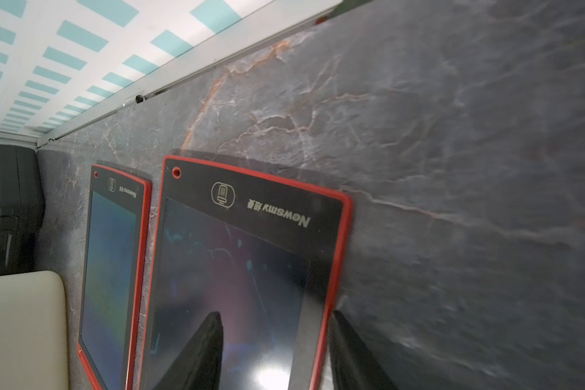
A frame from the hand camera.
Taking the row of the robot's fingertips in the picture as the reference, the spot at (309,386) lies below it.
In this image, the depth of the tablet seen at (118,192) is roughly 8.9 inches.
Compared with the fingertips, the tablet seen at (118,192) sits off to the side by 6.0 inches to the left.
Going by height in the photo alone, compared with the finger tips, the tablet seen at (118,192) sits higher.
